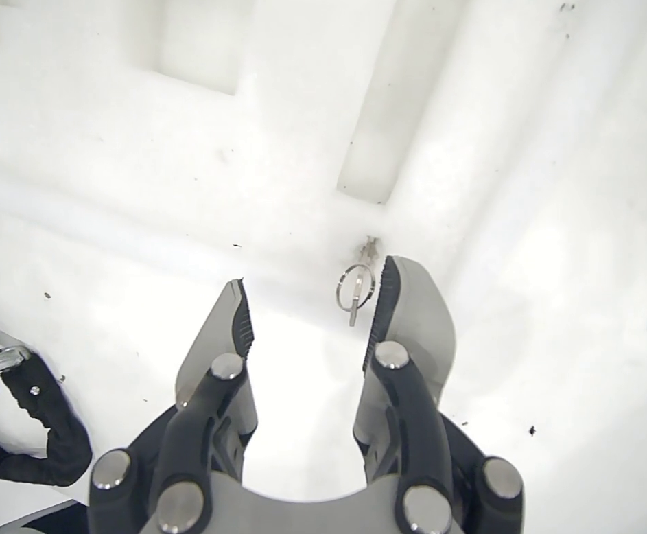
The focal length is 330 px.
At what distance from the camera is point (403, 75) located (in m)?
0.129

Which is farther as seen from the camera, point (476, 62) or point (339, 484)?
point (339, 484)

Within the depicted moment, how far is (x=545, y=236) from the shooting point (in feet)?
0.527

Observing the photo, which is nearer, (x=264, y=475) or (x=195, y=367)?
(x=195, y=367)

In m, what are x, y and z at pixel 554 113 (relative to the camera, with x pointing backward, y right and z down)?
(-0.119, 0.084, -0.056)

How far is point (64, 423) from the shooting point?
25.8 centimetres

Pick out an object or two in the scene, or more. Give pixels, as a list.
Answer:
- small metal key (357, 291)

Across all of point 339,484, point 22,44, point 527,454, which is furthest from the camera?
point 339,484

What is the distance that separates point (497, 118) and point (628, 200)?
3.32 inches

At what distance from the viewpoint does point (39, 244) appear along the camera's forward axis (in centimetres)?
20.6

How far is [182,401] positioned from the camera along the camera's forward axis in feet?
0.260

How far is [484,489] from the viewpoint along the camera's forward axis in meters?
0.063

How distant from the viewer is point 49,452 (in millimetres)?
262

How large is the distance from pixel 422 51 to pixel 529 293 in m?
0.129

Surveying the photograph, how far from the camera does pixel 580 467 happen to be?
213 mm

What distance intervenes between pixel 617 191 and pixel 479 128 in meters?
0.081

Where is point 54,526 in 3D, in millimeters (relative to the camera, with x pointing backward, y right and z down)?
(-407, -386, 371)

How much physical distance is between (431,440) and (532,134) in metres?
0.118
